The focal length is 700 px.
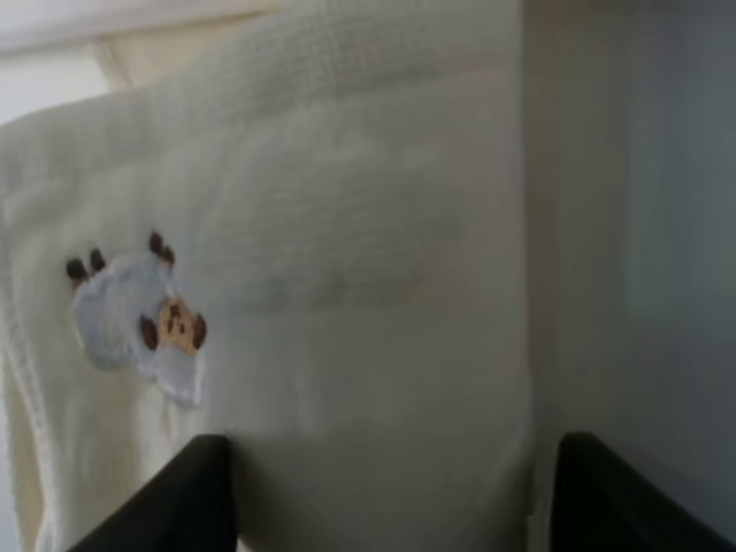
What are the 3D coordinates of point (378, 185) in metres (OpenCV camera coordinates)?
(0.001, -0.014, 0.110)

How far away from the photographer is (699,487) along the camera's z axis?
0.117 metres

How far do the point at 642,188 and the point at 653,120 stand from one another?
0.010 metres

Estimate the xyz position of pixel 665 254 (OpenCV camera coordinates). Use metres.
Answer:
(0.047, -0.004, 0.112)

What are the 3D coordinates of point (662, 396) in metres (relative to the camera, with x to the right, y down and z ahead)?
(0.048, 0.020, 0.117)

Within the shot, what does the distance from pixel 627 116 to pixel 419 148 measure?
33 millimetres

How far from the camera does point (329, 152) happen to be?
11.1 centimetres

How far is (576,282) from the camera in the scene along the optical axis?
12.0 centimetres

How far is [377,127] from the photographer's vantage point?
11.0 centimetres

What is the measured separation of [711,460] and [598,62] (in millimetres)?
67

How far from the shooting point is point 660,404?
118 mm

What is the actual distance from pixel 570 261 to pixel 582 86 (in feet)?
0.094

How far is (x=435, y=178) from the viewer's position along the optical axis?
0.111 metres

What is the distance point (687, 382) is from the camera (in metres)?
0.115

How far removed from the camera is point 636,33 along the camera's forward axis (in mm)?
107

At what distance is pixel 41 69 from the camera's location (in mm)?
207
